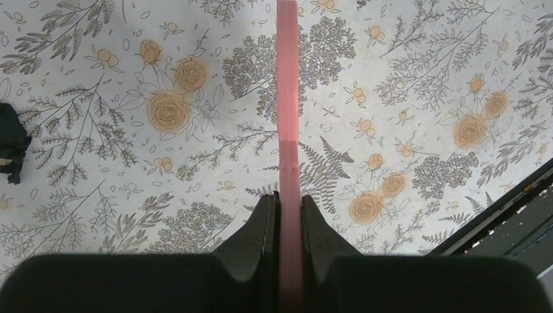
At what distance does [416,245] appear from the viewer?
0.433 m

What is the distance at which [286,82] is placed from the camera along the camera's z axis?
6.17 inches

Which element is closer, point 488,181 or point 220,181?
point 220,181

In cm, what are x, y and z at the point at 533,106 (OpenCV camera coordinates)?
(30.2, -5.8, 39.2)

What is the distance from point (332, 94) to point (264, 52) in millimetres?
79

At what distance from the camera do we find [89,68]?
12.42 inches

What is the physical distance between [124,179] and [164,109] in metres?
0.082

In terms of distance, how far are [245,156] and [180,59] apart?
11.1cm

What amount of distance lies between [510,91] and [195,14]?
0.348 metres

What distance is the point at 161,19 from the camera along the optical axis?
1.018 ft

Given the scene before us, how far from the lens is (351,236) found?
0.414 metres

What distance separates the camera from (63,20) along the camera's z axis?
11.83 inches

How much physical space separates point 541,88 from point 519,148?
73 millimetres

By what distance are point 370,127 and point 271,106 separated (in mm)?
109

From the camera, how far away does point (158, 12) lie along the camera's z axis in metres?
0.308

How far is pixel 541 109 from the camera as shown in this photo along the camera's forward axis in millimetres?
394

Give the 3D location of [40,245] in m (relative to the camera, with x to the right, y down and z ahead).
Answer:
(-0.237, 0.090, 0.363)

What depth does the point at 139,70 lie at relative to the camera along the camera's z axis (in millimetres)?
321

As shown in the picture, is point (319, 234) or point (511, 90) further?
point (511, 90)

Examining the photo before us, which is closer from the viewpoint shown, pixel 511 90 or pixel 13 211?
pixel 13 211

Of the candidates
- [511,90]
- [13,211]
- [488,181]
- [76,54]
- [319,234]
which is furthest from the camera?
[488,181]

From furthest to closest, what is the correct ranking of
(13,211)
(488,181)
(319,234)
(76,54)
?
(488,181) > (13,211) > (76,54) > (319,234)

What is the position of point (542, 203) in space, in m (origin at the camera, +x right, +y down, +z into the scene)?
(0.351, 0.061, 0.440)
